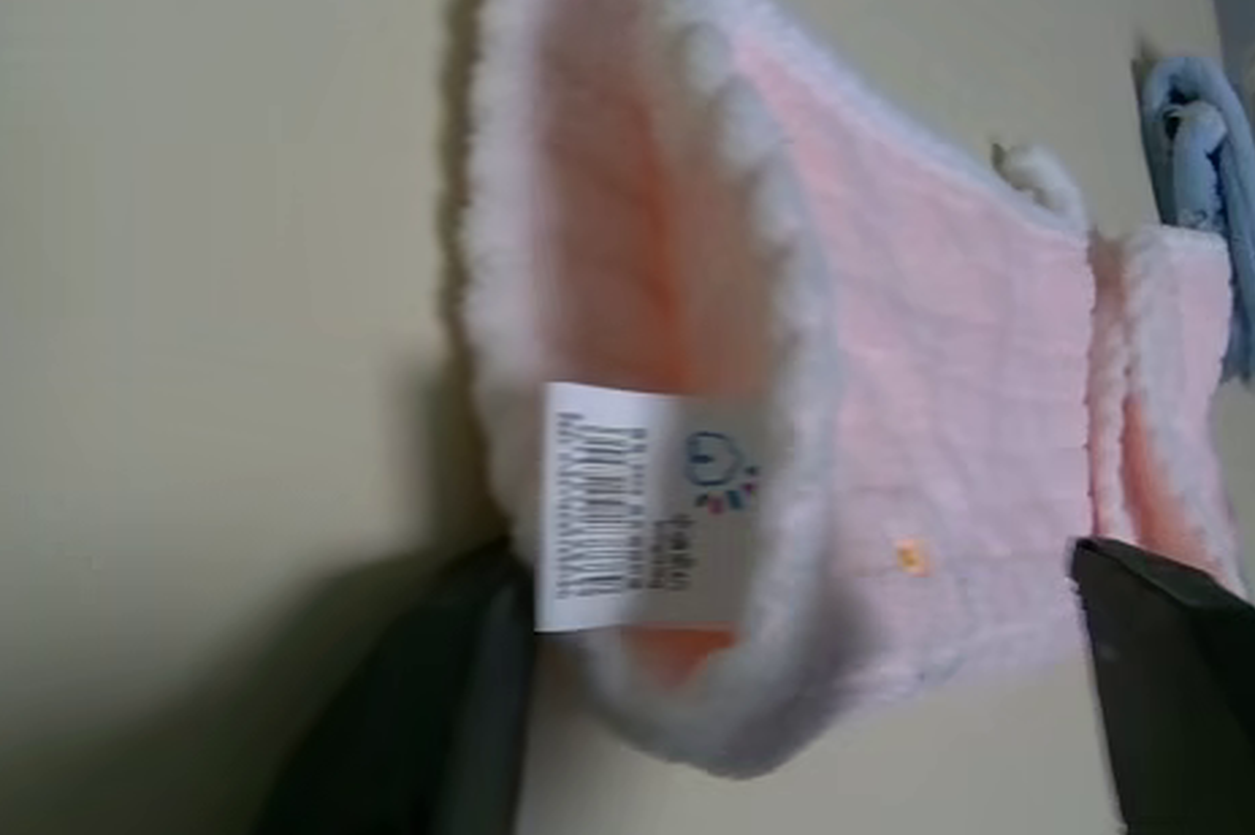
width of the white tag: 2.5 centimeters.
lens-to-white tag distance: 12.3 centimeters.
